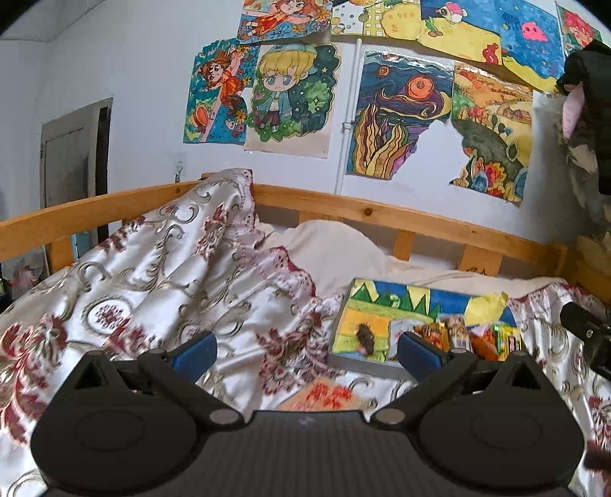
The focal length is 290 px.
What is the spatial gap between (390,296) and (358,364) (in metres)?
0.229

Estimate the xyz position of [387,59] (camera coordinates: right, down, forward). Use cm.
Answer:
(22.0, -56.9, 60.9)

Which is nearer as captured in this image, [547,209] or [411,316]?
[411,316]

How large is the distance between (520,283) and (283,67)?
2.903ft

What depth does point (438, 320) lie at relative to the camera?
1.579 feet

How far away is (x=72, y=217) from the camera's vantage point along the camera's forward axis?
35.3 cm

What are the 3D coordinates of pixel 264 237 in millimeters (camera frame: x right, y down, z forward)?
(-99, -66, 649)

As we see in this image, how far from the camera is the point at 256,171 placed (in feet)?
2.649

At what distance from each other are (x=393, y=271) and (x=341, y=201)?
222 millimetres

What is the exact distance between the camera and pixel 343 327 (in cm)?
50.7

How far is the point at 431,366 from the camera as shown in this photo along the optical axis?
101 millimetres

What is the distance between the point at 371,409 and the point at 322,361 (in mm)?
116

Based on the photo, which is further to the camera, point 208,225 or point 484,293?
point 484,293

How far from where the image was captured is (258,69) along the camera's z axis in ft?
2.311

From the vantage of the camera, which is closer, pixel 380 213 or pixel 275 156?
pixel 380 213

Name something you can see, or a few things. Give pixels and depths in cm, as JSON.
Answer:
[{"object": "orange-red packet", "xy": [325, 398], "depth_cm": 32.8}, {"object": "red-and-white patterned quilt", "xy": [153, 275], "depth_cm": 40.5}, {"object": "painted board", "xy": [374, 317], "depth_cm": 53.6}]

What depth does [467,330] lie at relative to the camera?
17.58 inches

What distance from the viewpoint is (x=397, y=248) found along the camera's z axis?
70.9 centimetres
